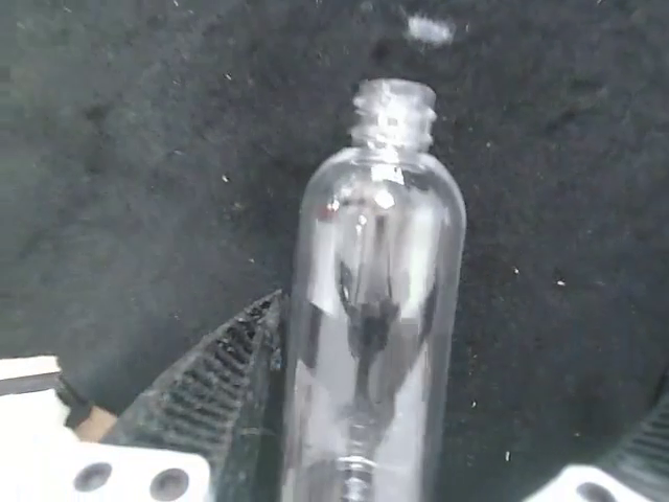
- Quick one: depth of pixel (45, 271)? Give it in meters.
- 0.170 meters
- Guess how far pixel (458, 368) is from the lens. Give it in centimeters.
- 14.3 centimeters
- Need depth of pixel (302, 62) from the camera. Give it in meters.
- 0.148 meters
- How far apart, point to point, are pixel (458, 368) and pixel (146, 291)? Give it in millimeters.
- 105 millimeters
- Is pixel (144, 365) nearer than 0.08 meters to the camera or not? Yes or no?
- no
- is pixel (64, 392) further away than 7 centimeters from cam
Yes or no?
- yes
